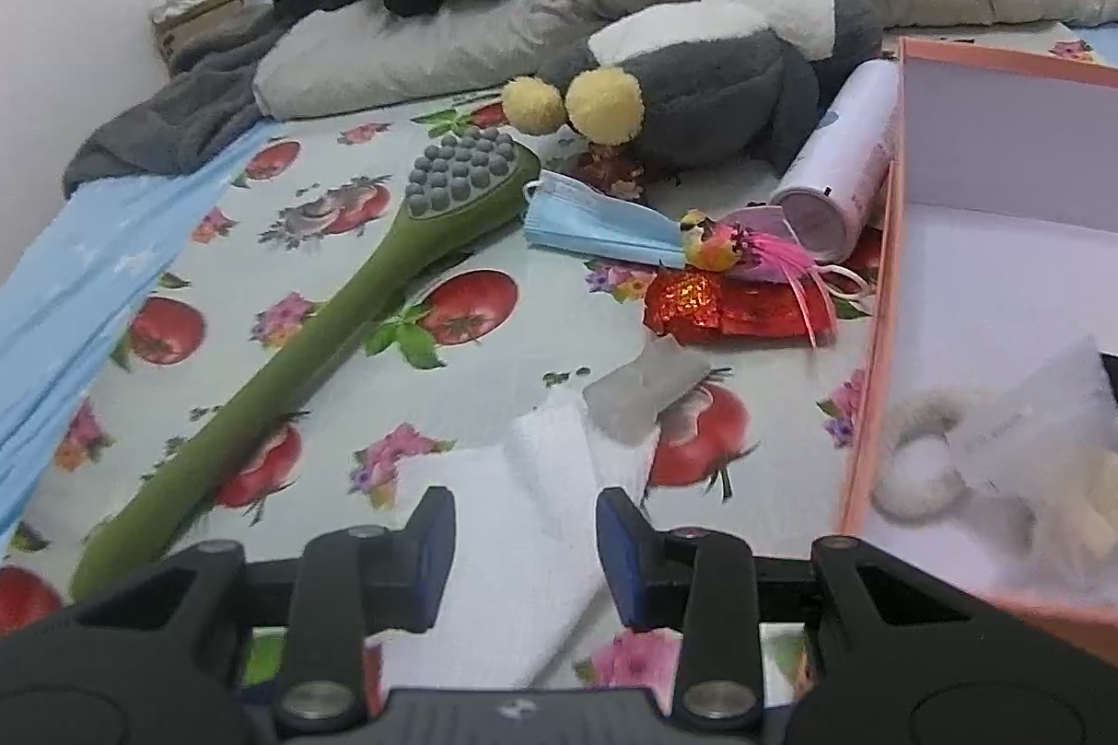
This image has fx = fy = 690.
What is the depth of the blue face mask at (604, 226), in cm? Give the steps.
Actual size ≈ 4.0 cm
Opposite edges: (599, 256), (611, 197)
Size in the image = √((611 − 599)² + (256 − 197)²) = 60 px
Distance from the camera = focal length × actual size / size in the image = 690 × 4.0 / 60 = 46.0 cm
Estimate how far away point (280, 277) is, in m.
0.53
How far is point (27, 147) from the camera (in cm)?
127.3
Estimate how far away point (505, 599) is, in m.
0.30
